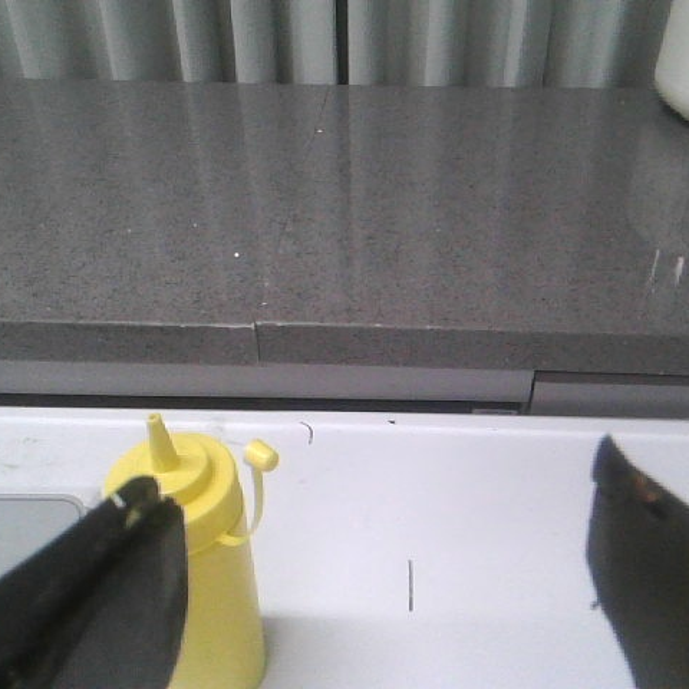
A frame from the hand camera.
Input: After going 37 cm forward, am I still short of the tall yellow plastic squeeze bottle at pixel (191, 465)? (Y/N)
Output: N
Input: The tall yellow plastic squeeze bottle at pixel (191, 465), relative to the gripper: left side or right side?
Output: left
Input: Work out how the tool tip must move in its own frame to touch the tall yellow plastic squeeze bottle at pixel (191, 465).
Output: 8.4 cm to the left, then 10.0 cm down, then 17.9 cm forward
